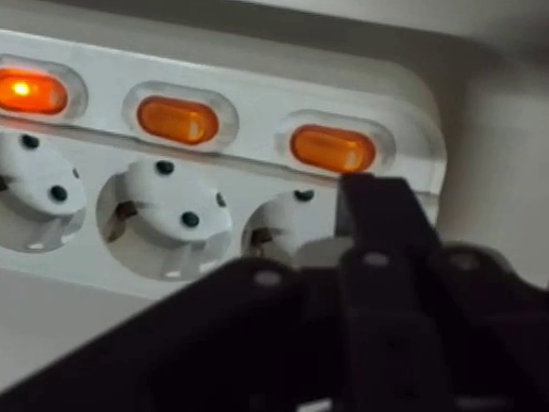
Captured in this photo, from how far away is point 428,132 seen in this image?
0.660 feet

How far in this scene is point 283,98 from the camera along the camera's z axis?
0.654ft

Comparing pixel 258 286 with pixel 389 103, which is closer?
pixel 258 286

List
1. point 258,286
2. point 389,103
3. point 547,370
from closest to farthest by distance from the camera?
point 547,370 → point 258,286 → point 389,103

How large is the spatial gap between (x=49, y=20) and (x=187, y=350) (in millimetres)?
138

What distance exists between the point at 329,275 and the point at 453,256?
2.1cm

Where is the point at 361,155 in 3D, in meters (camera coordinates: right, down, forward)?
(0.022, -0.013, 0.203)

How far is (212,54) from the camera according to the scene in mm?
205

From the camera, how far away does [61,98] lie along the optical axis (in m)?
0.208

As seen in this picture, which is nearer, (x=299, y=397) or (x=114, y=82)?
(x=299, y=397)

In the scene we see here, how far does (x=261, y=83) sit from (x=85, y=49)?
4.8 centimetres

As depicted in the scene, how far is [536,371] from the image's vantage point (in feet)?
0.318

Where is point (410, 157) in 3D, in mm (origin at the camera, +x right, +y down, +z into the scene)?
(35, -13, 203)

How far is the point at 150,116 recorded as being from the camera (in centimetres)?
20.6

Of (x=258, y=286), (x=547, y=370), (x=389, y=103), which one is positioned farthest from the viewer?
(x=389, y=103)

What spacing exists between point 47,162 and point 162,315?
13.8 cm

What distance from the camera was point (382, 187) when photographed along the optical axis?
0.162 meters

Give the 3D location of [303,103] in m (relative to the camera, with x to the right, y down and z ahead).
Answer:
(0.007, -0.026, 0.199)

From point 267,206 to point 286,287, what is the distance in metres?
0.102

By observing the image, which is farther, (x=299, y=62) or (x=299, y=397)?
(x=299, y=62)

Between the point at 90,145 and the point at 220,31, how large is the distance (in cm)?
4.9

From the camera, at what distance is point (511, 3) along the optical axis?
0.704ft

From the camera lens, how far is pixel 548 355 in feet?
0.328
